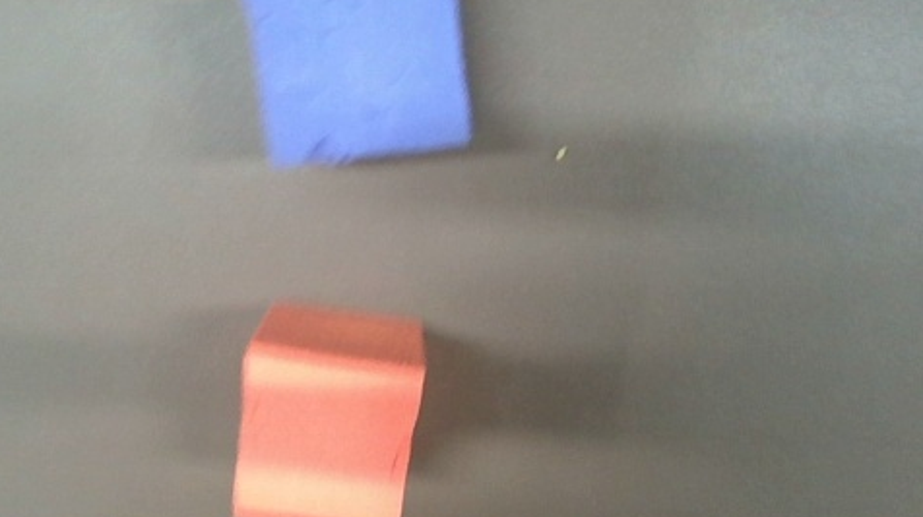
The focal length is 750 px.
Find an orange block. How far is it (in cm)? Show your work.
Position in the image: (330, 374)
Opposite edges: (242, 409), (411, 433)
Size in the image = √((411 - 242)² + (433 - 409)²) = 171 px
Actual size ≈ 5.8 cm
Distance = focal length × actual size / size in the image = 750 × 5.8 / 171 = 25.4 cm
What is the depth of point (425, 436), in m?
0.315
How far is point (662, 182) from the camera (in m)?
0.285
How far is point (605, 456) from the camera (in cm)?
31.4
